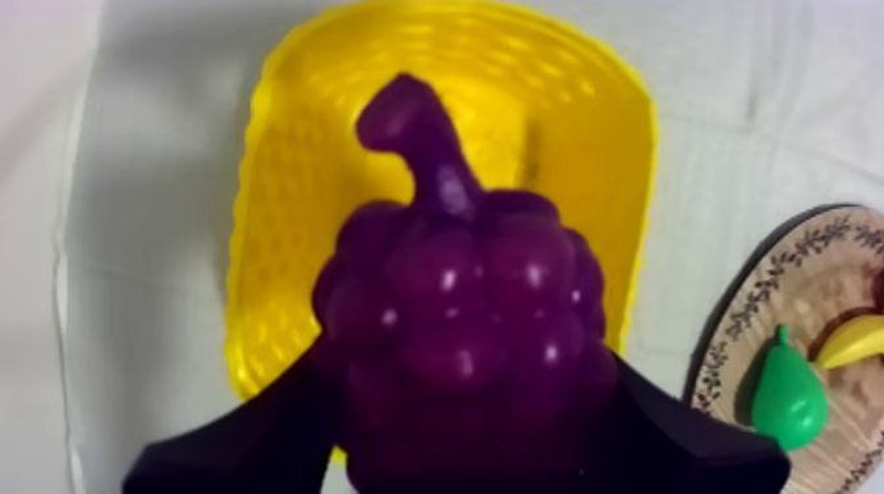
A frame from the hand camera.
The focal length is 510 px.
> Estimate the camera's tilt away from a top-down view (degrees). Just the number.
6
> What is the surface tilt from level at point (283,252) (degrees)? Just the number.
81
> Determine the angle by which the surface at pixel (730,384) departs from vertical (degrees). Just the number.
83
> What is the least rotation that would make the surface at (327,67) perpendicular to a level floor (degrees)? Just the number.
8
